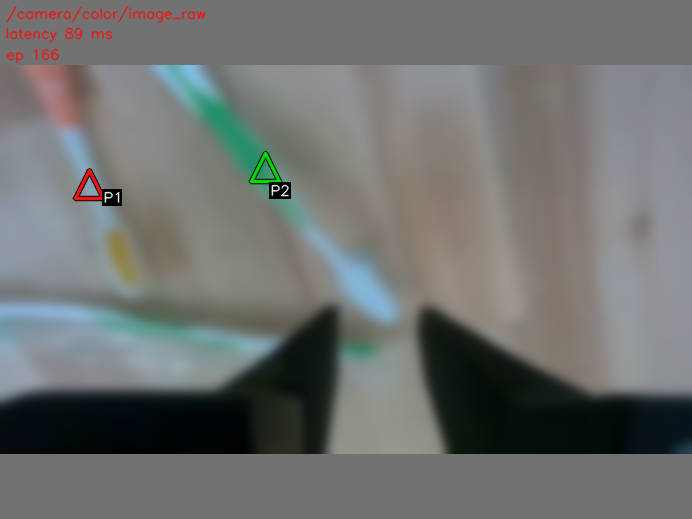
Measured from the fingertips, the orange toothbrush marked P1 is 0.123 metres away.
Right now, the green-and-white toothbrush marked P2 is 0.074 metres from the gripper tips.
